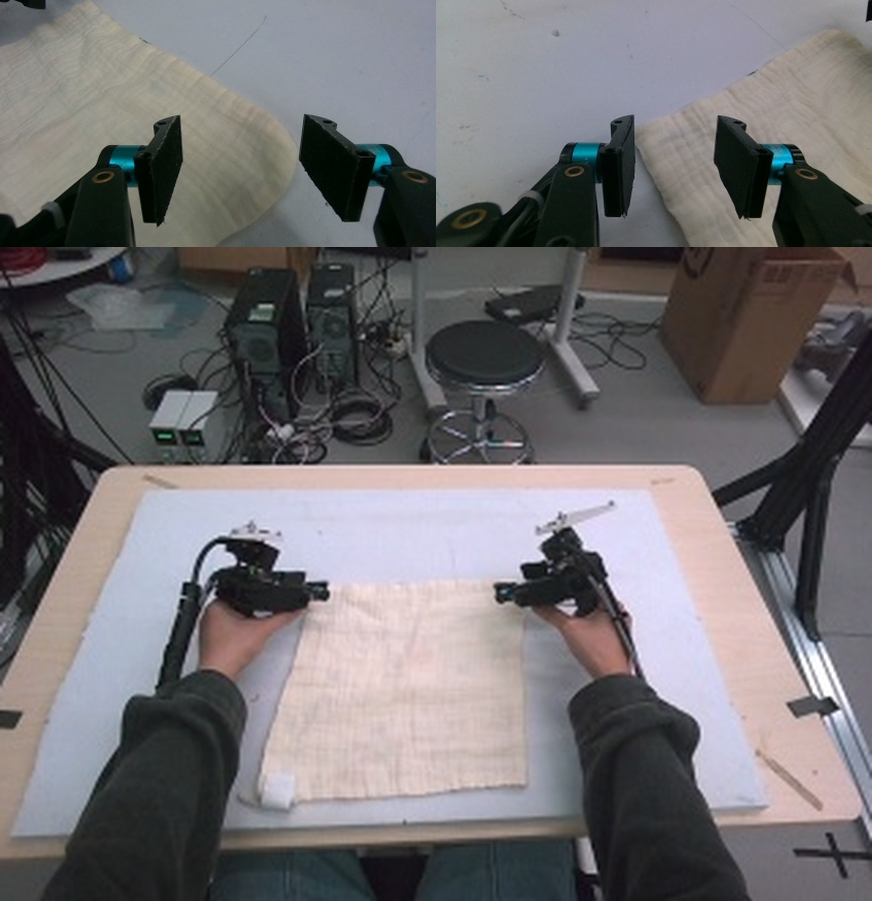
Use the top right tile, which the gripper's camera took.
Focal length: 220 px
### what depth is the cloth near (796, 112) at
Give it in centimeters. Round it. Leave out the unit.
18

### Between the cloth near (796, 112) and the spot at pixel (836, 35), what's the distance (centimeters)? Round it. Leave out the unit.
16

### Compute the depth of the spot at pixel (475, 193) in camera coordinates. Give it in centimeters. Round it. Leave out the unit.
11

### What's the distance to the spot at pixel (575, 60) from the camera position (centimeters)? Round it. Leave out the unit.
16

